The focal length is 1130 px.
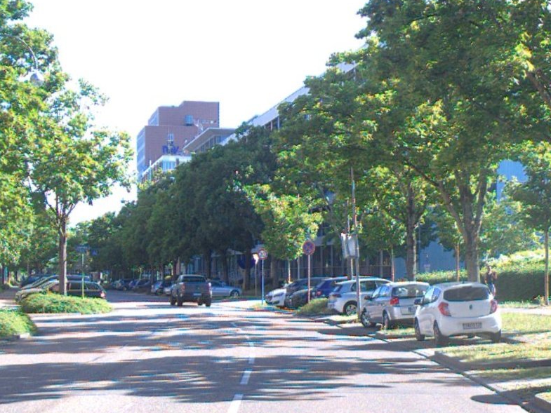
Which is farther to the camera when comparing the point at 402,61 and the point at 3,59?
the point at 3,59

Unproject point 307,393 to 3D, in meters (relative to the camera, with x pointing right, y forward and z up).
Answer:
(0.46, 15.81, -2.50)

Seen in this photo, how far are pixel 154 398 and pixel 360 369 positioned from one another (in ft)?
19.3

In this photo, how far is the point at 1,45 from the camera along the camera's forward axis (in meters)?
34.0

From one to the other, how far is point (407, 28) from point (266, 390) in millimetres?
9411

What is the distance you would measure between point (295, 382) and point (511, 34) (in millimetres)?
6952

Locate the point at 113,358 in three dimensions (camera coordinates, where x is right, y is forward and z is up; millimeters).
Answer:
(-3490, 24486, -3128)

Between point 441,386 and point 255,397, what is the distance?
3.38 metres

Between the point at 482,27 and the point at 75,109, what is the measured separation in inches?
1462

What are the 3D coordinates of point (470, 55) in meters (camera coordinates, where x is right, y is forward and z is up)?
(3.52, 20.46, 2.59)

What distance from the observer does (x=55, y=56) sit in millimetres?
35209

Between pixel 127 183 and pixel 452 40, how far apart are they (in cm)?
3382

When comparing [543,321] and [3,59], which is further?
[3,59]

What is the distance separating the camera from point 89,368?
21457 mm

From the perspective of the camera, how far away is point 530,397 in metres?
15.1

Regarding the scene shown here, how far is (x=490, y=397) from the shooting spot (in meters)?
15.4

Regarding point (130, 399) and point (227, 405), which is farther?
point (130, 399)

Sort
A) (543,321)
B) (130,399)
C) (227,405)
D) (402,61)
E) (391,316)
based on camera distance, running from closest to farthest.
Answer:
(227,405), (130,399), (402,61), (543,321), (391,316)

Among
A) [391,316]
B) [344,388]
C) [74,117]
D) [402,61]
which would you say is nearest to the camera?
[344,388]

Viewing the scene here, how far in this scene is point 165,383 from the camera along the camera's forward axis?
1773 centimetres

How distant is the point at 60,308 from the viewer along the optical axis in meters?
54.1

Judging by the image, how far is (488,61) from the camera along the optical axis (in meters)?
19.3

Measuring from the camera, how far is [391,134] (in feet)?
102
